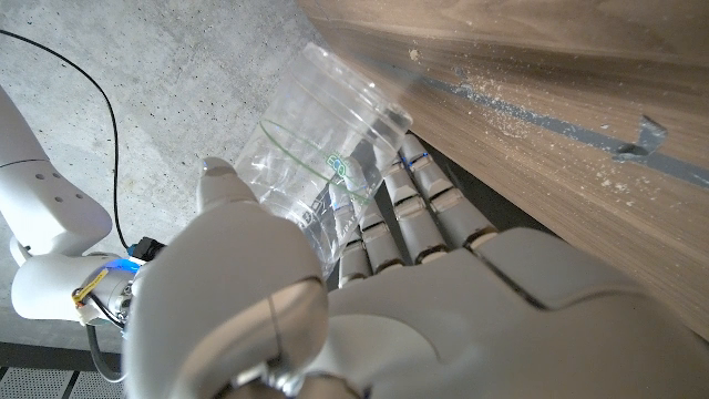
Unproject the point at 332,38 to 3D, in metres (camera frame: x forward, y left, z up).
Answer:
(0.640, 0.042, 0.400)

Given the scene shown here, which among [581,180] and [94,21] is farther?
[94,21]

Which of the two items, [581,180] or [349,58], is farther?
[349,58]

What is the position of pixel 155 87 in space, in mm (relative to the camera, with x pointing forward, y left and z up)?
(704, 553, 312)

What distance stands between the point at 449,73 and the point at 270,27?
640 mm

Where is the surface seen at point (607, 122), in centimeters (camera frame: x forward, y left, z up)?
(16.8, -17.6, 5.2)

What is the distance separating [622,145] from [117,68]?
99.1 cm

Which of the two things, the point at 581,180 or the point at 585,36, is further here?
the point at 581,180

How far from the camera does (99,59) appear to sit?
639 millimetres

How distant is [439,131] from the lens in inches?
19.54

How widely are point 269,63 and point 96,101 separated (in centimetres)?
47.8

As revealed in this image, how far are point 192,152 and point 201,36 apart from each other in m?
0.33

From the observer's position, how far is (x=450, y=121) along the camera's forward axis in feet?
1.32

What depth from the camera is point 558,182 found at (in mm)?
277

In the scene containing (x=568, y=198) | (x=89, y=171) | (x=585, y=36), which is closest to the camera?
(x=585, y=36)

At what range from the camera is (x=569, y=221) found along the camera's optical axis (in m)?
0.33

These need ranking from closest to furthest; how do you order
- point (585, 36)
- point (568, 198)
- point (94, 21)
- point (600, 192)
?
1. point (585, 36)
2. point (600, 192)
3. point (568, 198)
4. point (94, 21)

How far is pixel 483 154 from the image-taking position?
39.7 centimetres

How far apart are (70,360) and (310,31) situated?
1.53 meters

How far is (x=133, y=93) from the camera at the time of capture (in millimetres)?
696

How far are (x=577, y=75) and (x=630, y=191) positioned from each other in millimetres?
109

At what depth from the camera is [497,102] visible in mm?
256

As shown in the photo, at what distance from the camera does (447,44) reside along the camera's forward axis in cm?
25.2
